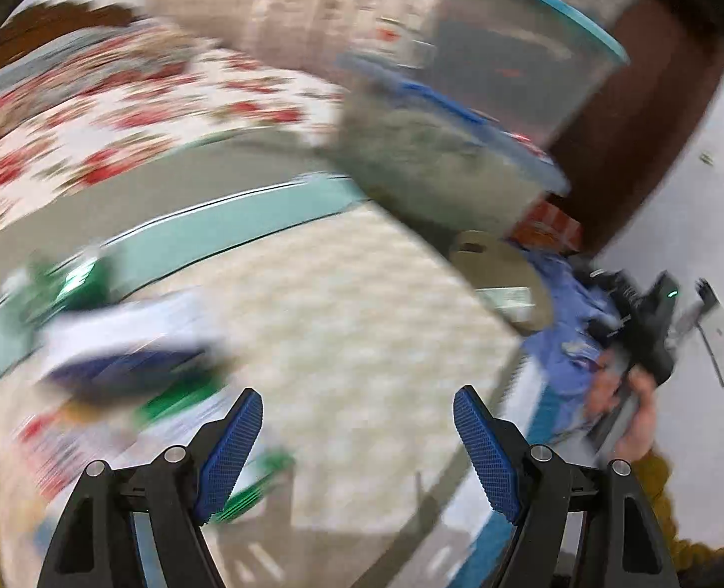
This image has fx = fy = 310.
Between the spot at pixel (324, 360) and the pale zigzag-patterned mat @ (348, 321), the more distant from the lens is the pale zigzag-patterned mat @ (348, 321).
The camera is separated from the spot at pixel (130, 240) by 23.8cm.
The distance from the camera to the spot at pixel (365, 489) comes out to 17.5cm.
